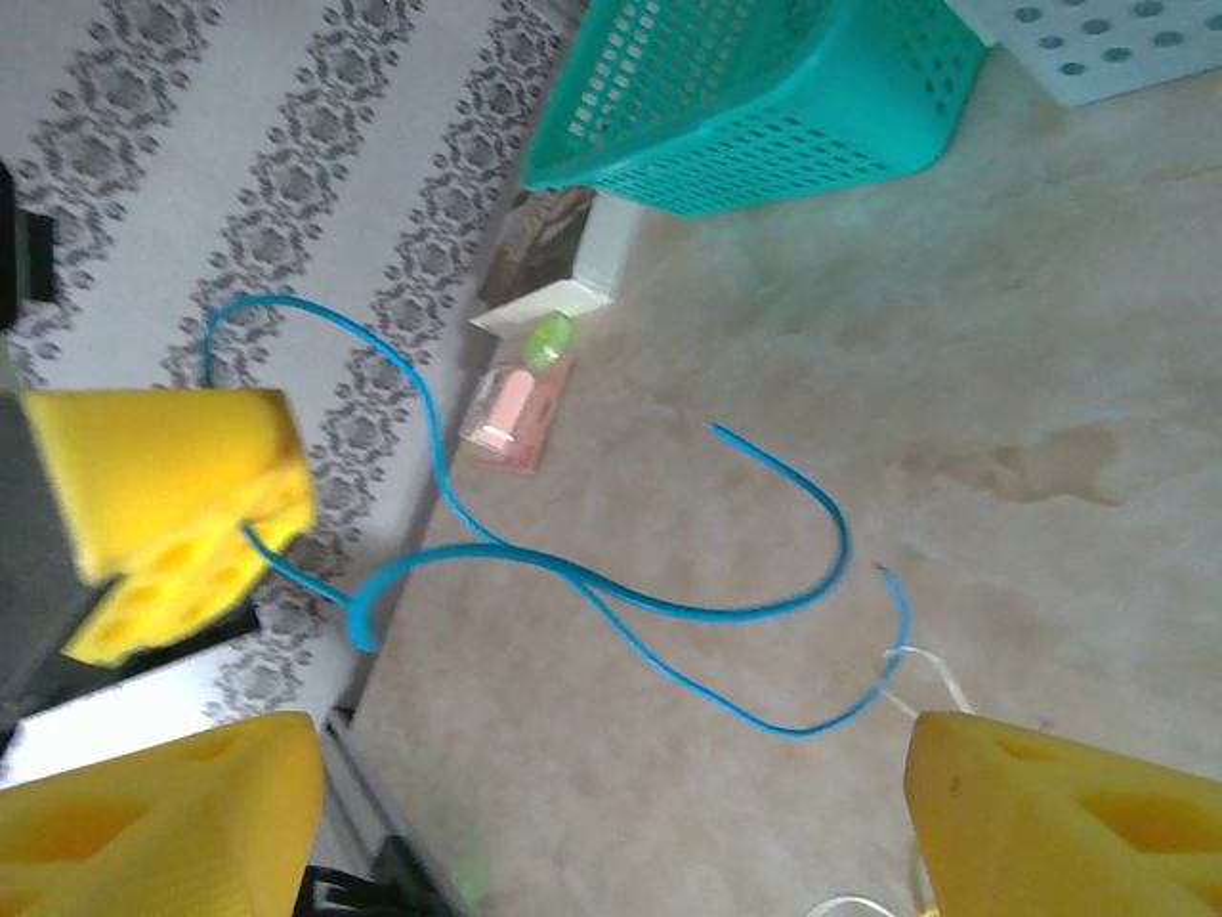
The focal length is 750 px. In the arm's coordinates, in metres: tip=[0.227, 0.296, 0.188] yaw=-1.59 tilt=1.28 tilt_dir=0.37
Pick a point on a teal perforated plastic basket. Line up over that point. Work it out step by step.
Teal perforated plastic basket: at (795, 86)
Spot straight below the gripper: (1186, 878)
Offset right in the picture ≈ 0.015 m, after correcting for the viewing angle (in raw pixels, the point is left of the landing spot)
Offset up in the picture ≈ 0.233 m
Picture right, in the arm's axes = (cos(yaw), sin(yaw)) = (cos(-1.59), sin(-1.59)) = (-0.019, -1.000)
Picture up, in the arm's axes = (-sin(yaw), cos(yaw)) = (1.000, -0.019)
Move = offset right · picture right + offset up · picture up = 0.015 · (-0.019, -1.000) + 0.233 · (1.000, -0.019) = (0.233, -0.019) m
New position = tip + move = (0.227, 0.296) + (0.233, -0.019) = (0.460, 0.277) m
Length of the move = √(0.233² + (-0.019)²) = 0.234 m
Lined up already (within 0.02 m)? 0.234 ≥ 0.02, so no
